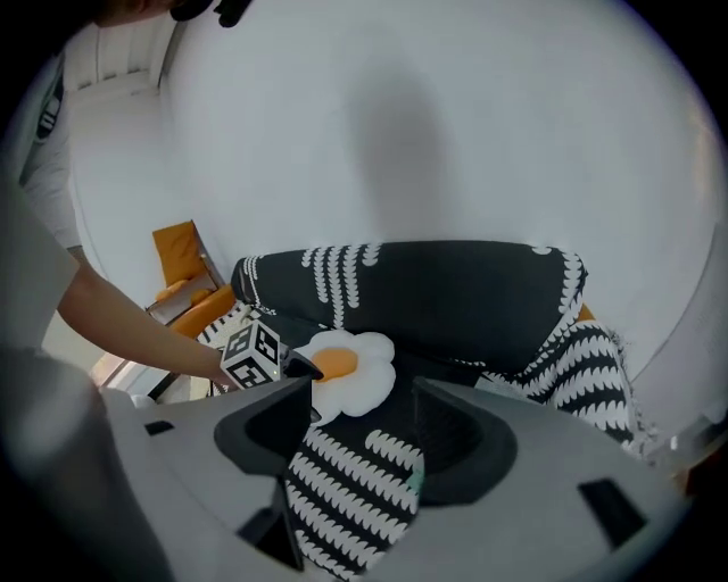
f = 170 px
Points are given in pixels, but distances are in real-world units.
The estimated distance from point column 369, row 219 to point column 344, row 200 is 93 millimeters.
Point column 481, row 275 and point column 484, row 263 are 26 millimeters apart.
In this photo, of point column 484, row 263 and point column 294, row 197, the one closer to the camera is point column 484, row 263.
The distance between the camera and point column 344, row 200 comes out to 445 millimeters.
From the look of it, point column 248, row 274 is 881 millimeters from the camera.
The vector from point column 248, row 274 to point column 429, row 149 has a length of 1019 millimeters.
Comparing how far point column 369, row 219 and point column 481, row 275 are from the camera, the farther is point column 369, row 219.
The scene depth at point column 429, row 149 is 278 millimeters.
